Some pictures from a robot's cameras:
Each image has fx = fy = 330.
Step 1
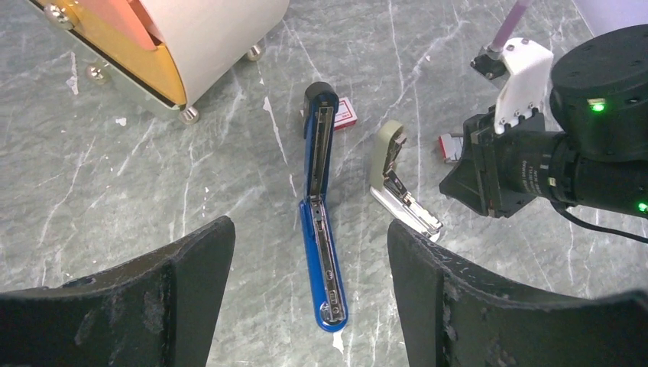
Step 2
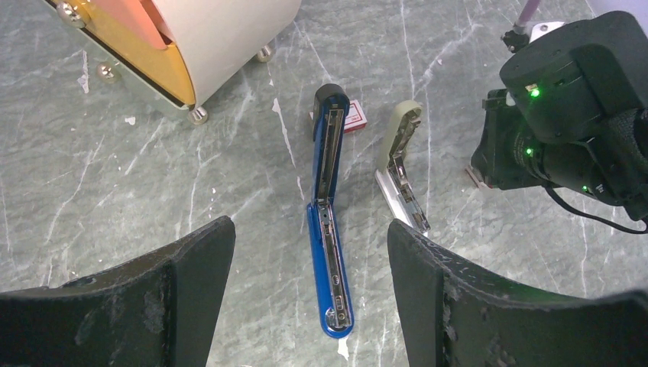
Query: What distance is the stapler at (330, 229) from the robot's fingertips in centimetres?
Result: 22.3 centimetres
